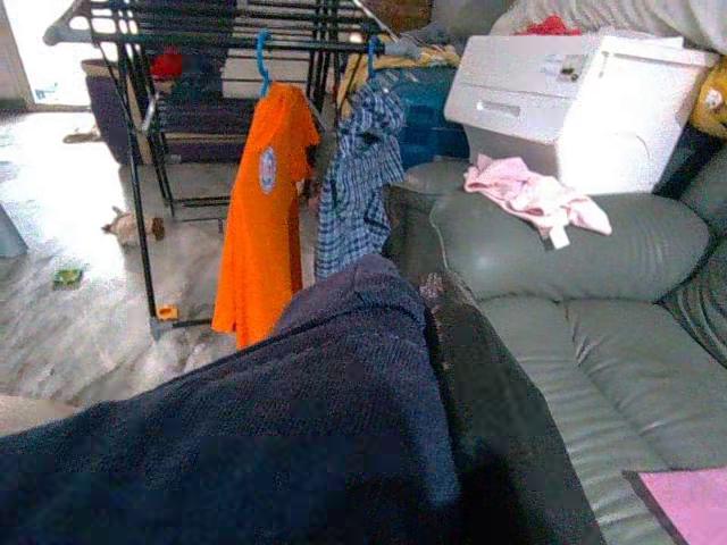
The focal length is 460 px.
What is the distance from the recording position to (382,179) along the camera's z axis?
832mm

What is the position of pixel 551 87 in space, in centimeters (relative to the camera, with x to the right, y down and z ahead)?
(34.5, -33.7, 85.6)

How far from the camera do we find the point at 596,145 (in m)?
0.890

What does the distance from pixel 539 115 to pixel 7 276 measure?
1.562m

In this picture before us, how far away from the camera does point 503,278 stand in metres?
0.819

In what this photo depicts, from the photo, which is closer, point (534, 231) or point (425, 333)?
point (425, 333)

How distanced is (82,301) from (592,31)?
150.2 cm

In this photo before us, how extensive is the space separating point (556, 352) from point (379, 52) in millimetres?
570

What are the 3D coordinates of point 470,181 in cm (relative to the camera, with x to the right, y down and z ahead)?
(20.8, -17.5, 92.1)

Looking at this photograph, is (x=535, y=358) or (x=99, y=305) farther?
(x=99, y=305)

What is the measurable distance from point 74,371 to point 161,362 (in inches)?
7.99

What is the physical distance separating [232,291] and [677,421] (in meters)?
0.724

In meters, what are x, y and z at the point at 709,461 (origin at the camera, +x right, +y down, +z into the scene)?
(0.471, 0.266, 0.634)

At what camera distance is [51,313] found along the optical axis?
1285mm

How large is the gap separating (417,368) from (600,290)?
3.082ft

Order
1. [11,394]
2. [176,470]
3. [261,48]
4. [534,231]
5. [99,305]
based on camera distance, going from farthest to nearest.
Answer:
[99,305]
[11,394]
[534,231]
[261,48]
[176,470]

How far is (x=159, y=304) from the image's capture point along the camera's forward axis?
135.6 cm

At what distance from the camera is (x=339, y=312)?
0.077m

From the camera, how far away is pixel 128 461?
64 millimetres

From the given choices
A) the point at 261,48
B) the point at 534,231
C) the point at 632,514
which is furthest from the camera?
the point at 534,231

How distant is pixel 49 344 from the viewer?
1.191 meters

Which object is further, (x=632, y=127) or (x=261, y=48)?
(x=632, y=127)

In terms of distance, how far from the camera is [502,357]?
0.227ft
